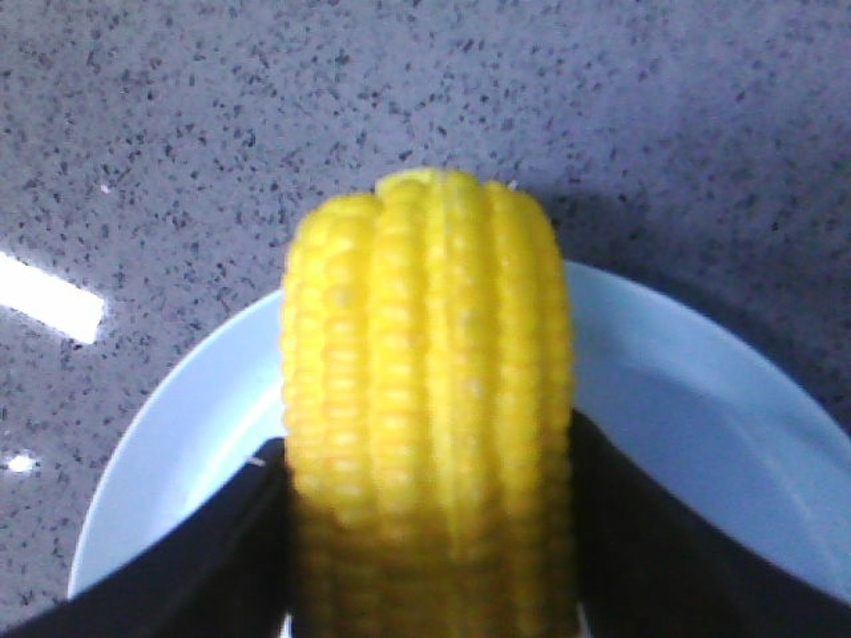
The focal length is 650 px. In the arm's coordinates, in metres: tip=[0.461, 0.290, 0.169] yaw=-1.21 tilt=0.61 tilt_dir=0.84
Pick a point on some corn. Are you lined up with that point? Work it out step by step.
Corn: pixel (427, 338)
Going straight down, the gripper lands at: (438, 483)
Offset right in the picture ≈ 0.008 m
Offset up in the picture ≈ 0.023 m
Picture right, in the arm's axes = (cos(yaw), sin(yaw)) = (cos(-1.21), sin(-1.21)) = (0.353, -0.936)
Picture up, in the arm's axes = (-sin(yaw), cos(yaw)) = (0.936, 0.353)
Move = offset right × picture right + offset up × picture up = 0.008 × (0.353, -0.936) + 0.023 × (0.936, 0.353) = (0.024, 0.001) m
Target = tip + move = (0.461, 0.290) + (0.024, 0.001) = (0.485, 0.291) m
Distance to move = √(0.024² + 0.001²) = 0.024 m
Lined up (within 0.02 m)? 0.024 ≥ 0.02, so no
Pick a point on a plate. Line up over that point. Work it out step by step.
Plate: pixel (713, 422)
Going straight down, the gripper lands at: (438, 483)
Offset right in the picture ≈ 0.048 m
Offset up in the picture ≈ 0.009 m
Picture right, in the arm's axes = (cos(yaw), sin(yaw)) = (cos(-1.21), sin(-1.21)) = (0.353, -0.936)
Picture up, in the arm's axes = (-sin(yaw), cos(yaw)) = (0.936, 0.353)
Move = offset right × picture right + offset up × picture up = 0.048 × (0.353, -0.936) + 0.009 × (0.936, 0.353) = (0.025, -0.042) m
Target = tip + move = (0.461, 0.290) + (0.025, -0.042) = (0.486, 0.248) m
Distance to move = √(0.025² + (-0.042)²) = 0.049 m
Lined up to begin with (within 0.02 m)? 0.049 ≥ 0.02, so no
